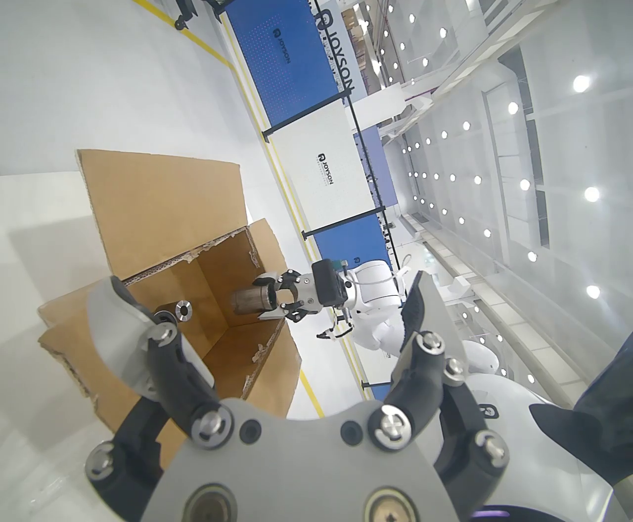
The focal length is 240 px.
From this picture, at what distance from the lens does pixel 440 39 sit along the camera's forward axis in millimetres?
4752

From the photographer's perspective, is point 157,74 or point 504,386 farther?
point 157,74

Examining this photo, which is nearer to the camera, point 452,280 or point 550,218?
point 550,218

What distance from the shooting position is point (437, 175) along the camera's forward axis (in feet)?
23.378

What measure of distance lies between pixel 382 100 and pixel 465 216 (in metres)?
3.976

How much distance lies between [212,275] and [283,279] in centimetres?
18.0

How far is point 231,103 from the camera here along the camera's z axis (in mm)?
2363

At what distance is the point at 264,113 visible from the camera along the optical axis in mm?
2892

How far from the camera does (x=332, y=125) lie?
2.706 meters

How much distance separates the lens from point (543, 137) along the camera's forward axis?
3.922 metres

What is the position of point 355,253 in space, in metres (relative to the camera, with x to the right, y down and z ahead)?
(0.721, -0.164, 3.194)

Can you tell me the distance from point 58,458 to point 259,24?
3.759 metres

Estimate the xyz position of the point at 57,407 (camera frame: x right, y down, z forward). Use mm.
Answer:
(-285, 164, 248)

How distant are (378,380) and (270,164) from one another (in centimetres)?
361.1

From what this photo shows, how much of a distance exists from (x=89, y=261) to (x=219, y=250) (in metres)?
0.216

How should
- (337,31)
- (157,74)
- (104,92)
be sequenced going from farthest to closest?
(337,31) → (157,74) → (104,92)

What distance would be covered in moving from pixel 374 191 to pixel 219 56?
2.268 metres

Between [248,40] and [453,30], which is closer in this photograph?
[248,40]

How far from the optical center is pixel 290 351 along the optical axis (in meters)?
0.530

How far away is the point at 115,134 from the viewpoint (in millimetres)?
1085

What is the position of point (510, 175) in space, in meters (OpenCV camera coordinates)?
(4.494, -1.938, 4.852)

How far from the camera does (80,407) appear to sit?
268 mm

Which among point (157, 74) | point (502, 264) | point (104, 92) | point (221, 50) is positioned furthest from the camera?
point (502, 264)
